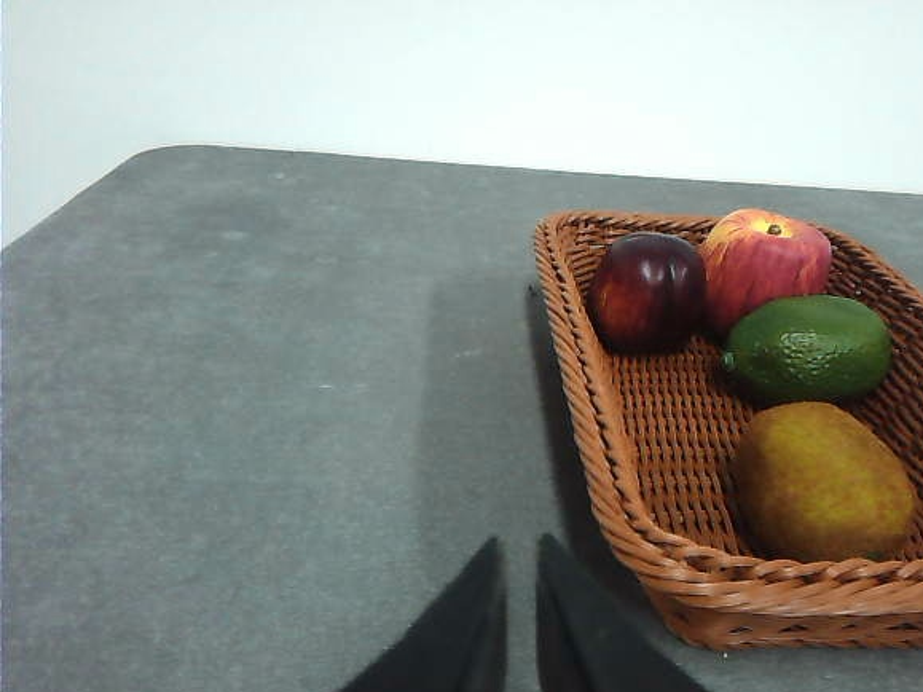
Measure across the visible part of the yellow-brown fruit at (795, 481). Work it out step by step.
Actual size ≈ 6.3 cm
Edge pixels: (734, 483), (909, 480)
Apparent size = √((909 − 734)² + (483 − 480)²) = 175 px
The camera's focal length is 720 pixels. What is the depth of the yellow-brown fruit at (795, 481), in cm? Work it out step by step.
Distance = focal length × actual size / apparent size = 720 × 6.3 / 175 = 25.9 cm
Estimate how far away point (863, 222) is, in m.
0.659
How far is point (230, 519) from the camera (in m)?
0.283
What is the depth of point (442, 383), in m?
0.377
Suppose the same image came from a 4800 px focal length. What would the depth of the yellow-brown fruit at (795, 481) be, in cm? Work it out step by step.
Distance = focal length × actual size / apparent size = 4800 × 6.3 / 175 = 172.8 cm
